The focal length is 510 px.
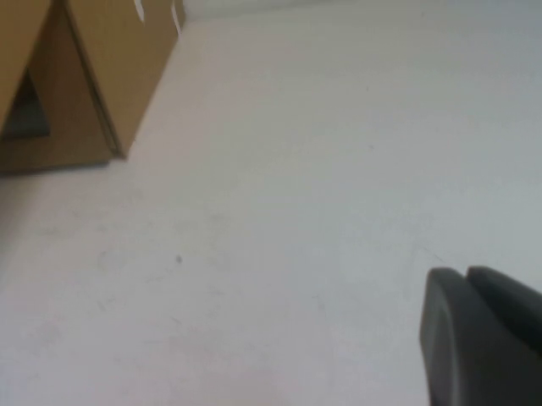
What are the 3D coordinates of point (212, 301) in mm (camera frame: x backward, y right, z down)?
(-308, -31, 56)

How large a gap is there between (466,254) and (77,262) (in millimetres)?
253

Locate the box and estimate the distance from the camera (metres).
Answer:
(111, 76), 0.419 metres

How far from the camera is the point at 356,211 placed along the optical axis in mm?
352

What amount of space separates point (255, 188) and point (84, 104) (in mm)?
149

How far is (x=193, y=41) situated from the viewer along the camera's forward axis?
0.650m

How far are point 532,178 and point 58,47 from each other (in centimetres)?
34.9

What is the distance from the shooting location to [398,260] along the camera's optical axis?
0.312m

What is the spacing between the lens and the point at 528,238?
0.313 m

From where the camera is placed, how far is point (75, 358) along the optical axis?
0.291 metres

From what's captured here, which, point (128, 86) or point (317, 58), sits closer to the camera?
point (128, 86)

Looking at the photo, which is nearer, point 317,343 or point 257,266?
point 317,343

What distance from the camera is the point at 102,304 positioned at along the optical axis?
12.58 inches

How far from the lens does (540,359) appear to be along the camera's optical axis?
6.7cm

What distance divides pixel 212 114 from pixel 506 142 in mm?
255

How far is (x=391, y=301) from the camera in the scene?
0.289 m

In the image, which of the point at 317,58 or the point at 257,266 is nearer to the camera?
the point at 257,266

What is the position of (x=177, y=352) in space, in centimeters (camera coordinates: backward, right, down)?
(-28.3, -4.8, 7.9)
